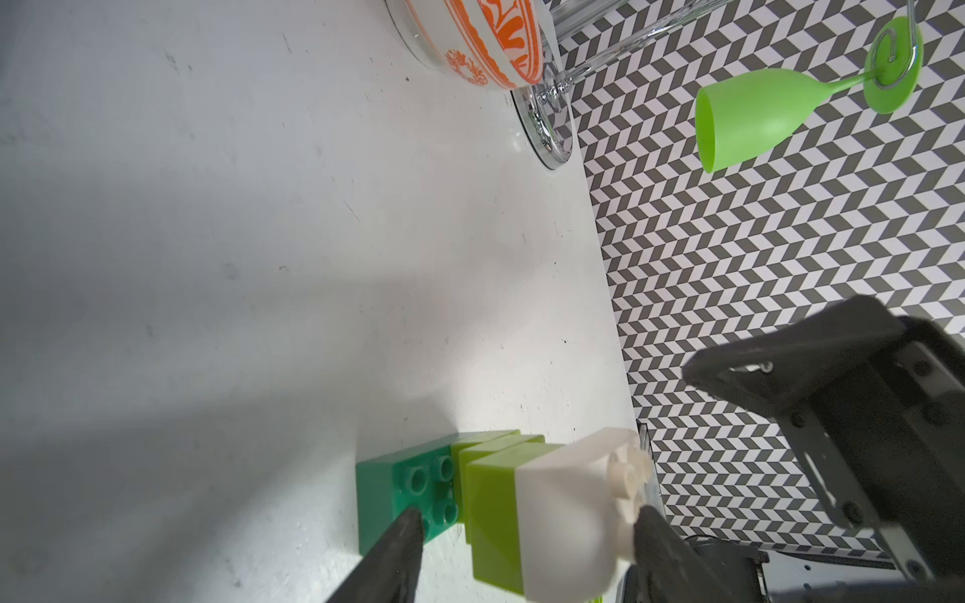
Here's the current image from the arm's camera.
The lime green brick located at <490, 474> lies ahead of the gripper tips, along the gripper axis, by 2 cm.
